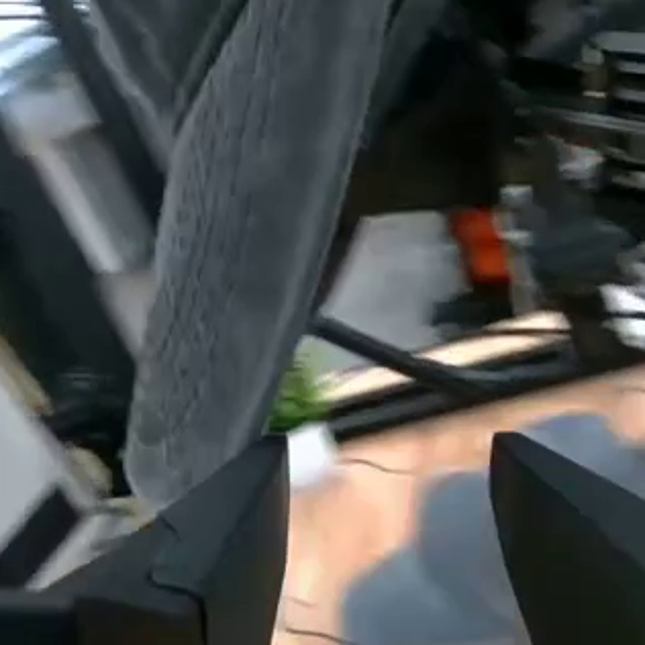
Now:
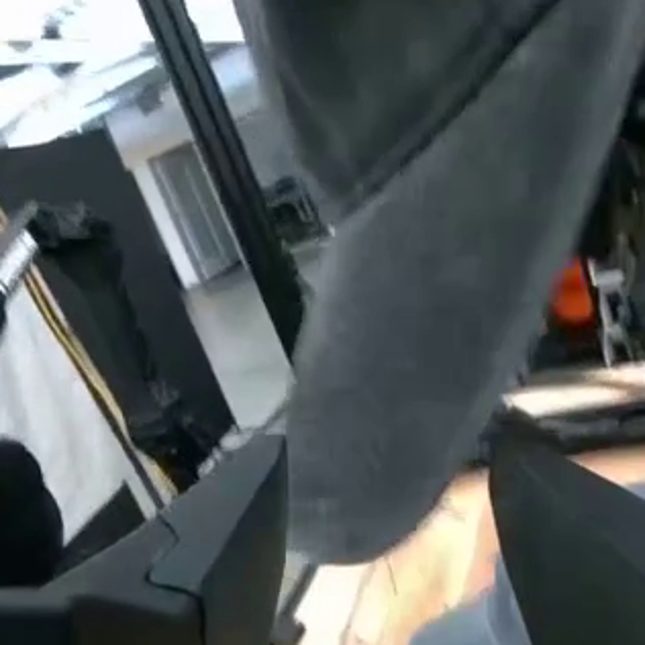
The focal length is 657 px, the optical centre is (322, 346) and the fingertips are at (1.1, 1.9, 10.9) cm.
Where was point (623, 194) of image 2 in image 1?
[508, 140]
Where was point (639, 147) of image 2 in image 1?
[522, 89]
